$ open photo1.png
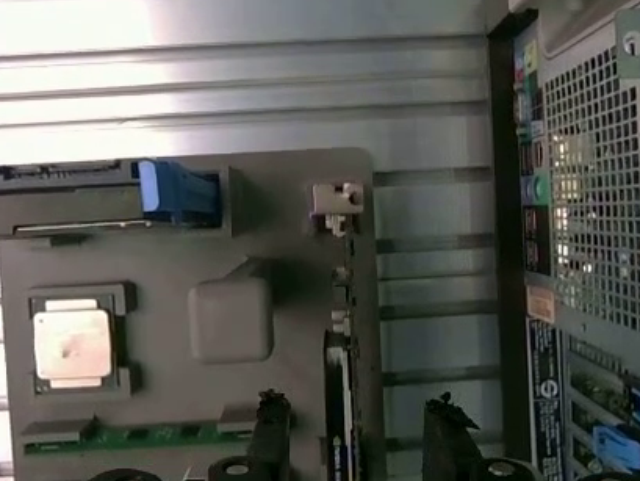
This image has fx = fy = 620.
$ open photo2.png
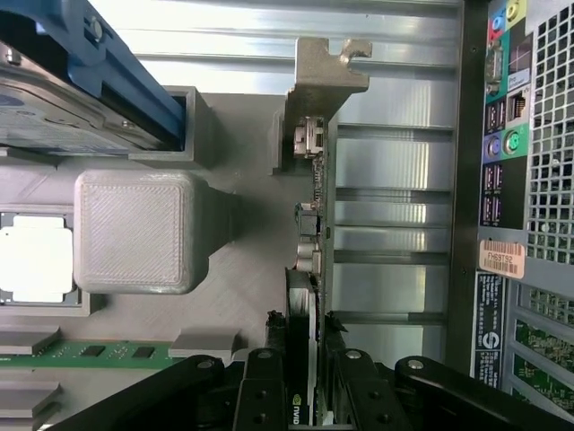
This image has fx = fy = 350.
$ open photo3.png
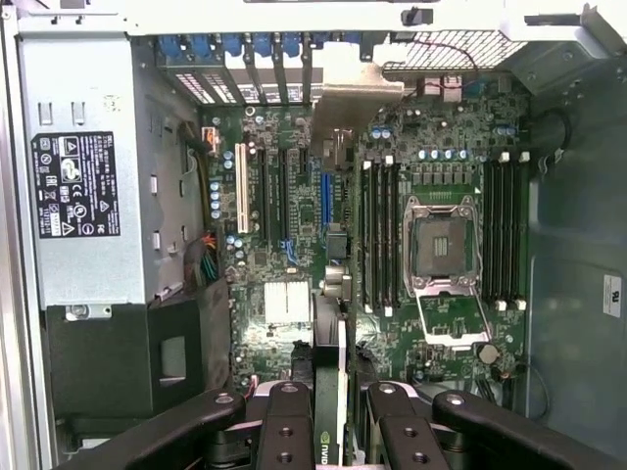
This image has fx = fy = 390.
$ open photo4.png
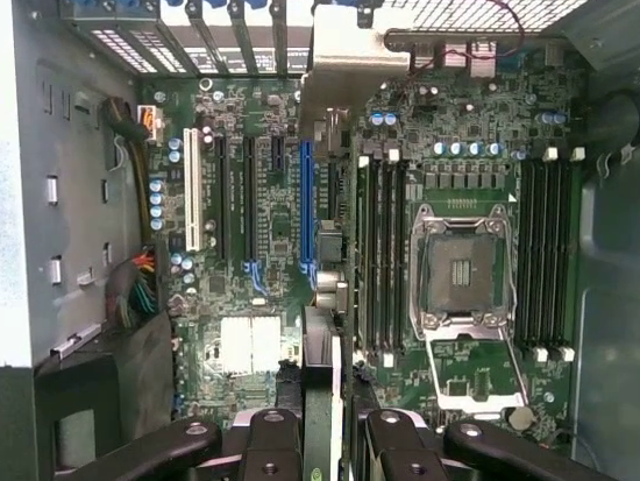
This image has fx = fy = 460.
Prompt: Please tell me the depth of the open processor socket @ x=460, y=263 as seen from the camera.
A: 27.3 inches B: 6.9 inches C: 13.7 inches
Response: C

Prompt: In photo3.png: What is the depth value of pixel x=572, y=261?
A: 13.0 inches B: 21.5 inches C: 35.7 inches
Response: A

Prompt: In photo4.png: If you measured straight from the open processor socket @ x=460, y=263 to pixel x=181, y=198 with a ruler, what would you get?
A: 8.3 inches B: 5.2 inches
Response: A

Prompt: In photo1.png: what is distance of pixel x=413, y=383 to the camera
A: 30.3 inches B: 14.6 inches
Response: B

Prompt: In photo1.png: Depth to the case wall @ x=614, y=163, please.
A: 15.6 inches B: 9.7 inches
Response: B

